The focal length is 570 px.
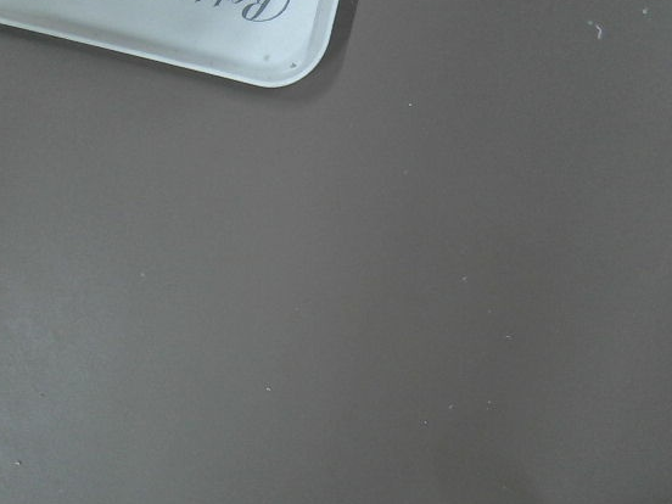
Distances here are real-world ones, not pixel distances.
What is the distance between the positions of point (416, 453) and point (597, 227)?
18.9 cm

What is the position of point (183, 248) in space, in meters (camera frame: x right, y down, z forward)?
(-0.101, -0.002, 0.372)

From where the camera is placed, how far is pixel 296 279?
0.370 metres

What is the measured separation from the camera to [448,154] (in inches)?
13.61

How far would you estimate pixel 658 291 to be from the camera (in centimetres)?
35.3

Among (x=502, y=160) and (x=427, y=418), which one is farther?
(x=427, y=418)

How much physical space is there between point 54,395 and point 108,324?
7.2 centimetres

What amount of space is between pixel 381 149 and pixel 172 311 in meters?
0.176

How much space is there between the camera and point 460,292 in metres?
0.363

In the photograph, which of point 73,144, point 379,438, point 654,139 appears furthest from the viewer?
point 379,438

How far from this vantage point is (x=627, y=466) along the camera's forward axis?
37.7cm

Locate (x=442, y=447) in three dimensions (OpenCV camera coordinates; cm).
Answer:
(7.2, 13.3, 38.5)

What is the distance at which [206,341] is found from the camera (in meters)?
0.383

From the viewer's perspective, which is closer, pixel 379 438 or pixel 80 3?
pixel 80 3

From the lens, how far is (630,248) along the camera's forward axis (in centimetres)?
34.9

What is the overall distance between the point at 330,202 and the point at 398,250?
0.053 m

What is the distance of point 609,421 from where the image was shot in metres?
0.372

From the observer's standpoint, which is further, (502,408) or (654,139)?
(502,408)

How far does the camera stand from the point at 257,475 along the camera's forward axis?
40.1 centimetres

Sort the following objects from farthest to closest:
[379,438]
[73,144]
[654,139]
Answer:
1. [379,438]
2. [73,144]
3. [654,139]

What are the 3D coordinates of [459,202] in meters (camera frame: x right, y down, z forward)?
(0.076, -0.030, 0.351)

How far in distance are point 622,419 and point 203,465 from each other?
286 mm
